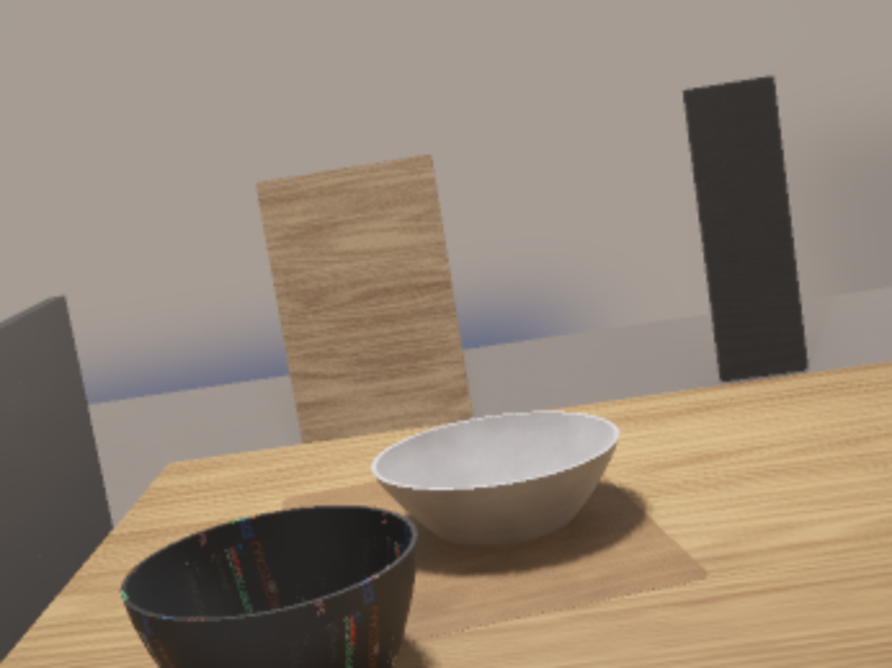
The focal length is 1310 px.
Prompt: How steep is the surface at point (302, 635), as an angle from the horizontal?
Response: ~76 deg

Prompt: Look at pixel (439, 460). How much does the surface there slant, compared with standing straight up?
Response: ~34 deg

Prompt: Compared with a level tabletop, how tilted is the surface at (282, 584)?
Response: ~69 deg

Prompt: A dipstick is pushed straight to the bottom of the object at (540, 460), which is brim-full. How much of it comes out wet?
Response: ~6.3 cm

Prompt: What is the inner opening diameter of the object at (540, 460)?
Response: ~22.1 cm

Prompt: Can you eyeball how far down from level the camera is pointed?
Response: ~11 deg

